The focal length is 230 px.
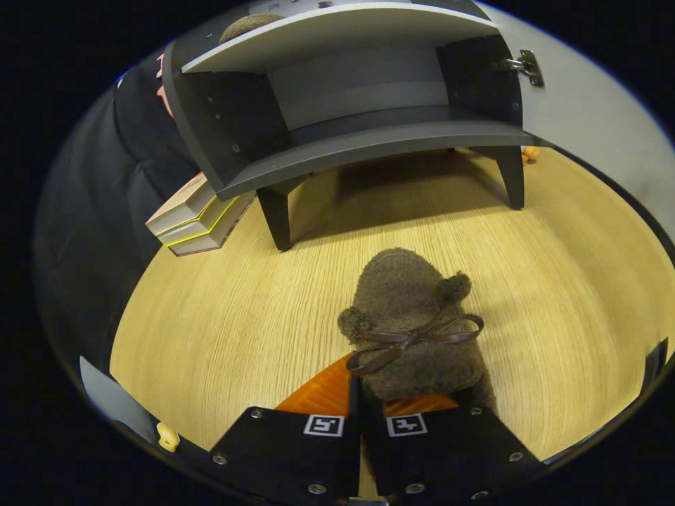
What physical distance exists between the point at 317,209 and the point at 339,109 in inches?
9.07

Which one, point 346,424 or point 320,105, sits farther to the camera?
point 320,105

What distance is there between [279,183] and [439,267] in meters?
0.190

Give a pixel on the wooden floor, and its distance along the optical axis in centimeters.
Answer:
[223, 316], 22.6 centimeters

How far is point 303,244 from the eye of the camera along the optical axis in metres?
0.269

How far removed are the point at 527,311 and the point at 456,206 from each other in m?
0.159

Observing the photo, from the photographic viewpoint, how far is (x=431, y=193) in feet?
0.887

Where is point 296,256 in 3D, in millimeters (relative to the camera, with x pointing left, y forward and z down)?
(47, 257, 5)

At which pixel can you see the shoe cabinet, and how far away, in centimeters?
(357, 140), 18.7 centimeters

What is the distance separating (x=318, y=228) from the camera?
0.936 ft

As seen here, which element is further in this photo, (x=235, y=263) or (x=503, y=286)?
(x=235, y=263)

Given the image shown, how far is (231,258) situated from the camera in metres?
0.308

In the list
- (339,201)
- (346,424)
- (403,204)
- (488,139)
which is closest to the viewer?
(346,424)

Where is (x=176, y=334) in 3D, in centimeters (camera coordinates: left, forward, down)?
(22.0, 23.3, 11.8)

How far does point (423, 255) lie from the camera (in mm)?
202

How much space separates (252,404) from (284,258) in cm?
18.1

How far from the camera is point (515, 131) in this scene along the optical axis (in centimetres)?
14.2

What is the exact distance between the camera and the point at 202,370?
0.179 metres

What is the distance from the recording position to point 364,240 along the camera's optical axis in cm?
24.1

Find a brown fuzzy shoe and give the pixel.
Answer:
[409,316]
